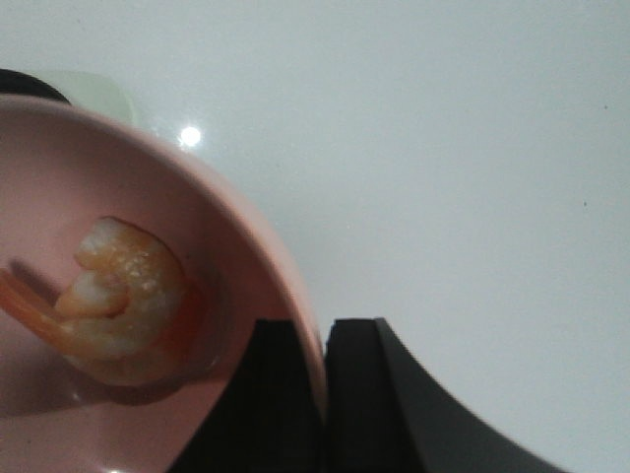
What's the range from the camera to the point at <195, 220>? About 14.1 cm
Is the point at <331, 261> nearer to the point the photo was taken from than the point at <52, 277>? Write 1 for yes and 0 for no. 0
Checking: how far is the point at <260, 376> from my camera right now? About 8.6 cm
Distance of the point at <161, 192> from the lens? About 13.7 cm
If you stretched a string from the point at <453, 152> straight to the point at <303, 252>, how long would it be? About 15.0 cm
